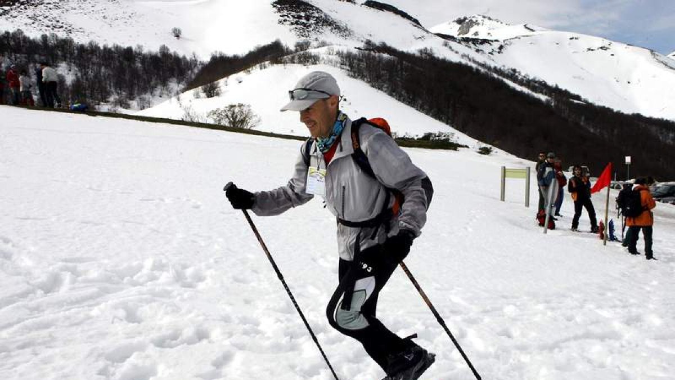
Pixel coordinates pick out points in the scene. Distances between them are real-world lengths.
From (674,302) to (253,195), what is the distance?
21.2ft

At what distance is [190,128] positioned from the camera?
2320 cm

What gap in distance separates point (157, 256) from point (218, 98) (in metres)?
59.7

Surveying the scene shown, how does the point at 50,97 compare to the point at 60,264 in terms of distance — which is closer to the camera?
the point at 60,264

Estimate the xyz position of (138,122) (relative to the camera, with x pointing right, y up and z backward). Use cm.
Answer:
(-1032, 350, -2236)

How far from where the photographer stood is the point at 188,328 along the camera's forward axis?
12.8 feet

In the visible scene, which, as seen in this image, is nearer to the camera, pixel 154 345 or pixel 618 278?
pixel 154 345

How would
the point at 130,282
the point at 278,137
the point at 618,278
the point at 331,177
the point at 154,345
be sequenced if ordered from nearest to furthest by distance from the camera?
the point at 331,177 < the point at 154,345 < the point at 130,282 < the point at 618,278 < the point at 278,137

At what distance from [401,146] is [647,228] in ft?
65.0

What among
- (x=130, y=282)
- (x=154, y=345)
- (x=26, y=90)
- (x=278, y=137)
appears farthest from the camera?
(x=278, y=137)

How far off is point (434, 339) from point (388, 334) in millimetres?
1801

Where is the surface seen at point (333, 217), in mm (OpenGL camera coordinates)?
(-82, -604, -9633)

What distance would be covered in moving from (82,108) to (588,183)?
23.5 metres

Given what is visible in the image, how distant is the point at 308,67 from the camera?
227 feet

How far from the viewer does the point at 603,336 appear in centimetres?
474

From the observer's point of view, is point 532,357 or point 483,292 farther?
point 483,292

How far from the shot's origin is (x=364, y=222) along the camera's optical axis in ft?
8.86

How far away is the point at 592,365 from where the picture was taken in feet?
13.3

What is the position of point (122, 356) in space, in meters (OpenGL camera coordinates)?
(-1.68, -1.30, -3.37)

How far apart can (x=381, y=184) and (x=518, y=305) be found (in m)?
3.82

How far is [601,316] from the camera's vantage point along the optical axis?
5.30 meters

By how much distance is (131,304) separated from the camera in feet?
13.7

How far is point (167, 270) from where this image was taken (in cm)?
518
